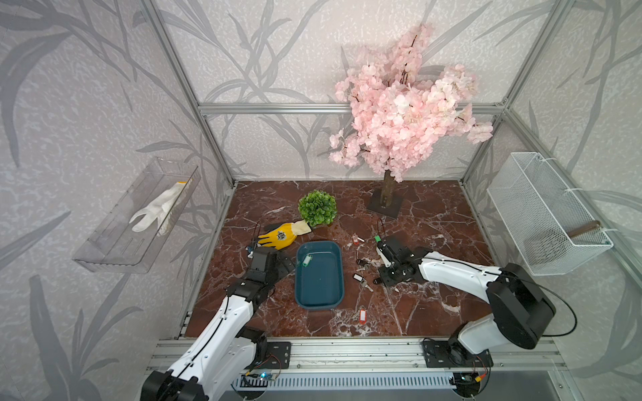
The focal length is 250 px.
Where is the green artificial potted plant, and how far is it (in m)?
(318, 207), 0.953 m
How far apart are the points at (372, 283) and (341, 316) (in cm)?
15.9
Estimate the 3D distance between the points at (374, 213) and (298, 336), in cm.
57.3
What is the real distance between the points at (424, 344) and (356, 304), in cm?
23.9
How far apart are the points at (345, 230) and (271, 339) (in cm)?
47.5
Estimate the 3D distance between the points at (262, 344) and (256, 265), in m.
0.220
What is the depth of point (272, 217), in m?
1.091
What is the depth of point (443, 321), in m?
0.817
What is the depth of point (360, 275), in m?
0.918
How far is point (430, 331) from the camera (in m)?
0.797
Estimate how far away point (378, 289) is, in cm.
88.7
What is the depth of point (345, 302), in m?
0.856
